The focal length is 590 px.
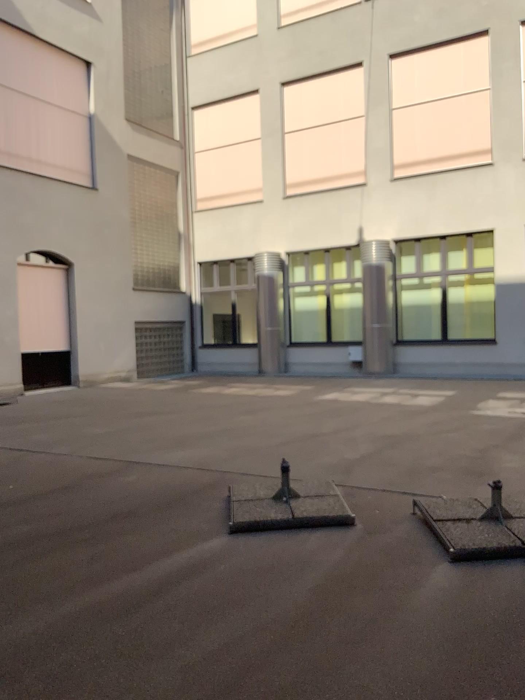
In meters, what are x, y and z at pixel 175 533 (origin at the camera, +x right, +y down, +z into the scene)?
(-0.61, 1.27, 4.05)

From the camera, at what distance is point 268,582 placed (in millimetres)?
3242

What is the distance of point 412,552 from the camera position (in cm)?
356

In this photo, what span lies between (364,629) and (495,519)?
141 cm

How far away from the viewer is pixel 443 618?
280cm

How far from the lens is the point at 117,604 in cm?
307

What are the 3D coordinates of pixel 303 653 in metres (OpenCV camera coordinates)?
(0.17, 1.32, 2.56)

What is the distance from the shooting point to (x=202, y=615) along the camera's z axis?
2918 mm

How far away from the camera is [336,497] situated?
14.7 ft

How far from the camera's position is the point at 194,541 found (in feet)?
12.8

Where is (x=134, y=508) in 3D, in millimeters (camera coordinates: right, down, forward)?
(-1000, 1240, 4555)

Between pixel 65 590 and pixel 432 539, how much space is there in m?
2.21

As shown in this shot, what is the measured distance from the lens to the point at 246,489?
16.0 feet

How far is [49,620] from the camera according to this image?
294cm
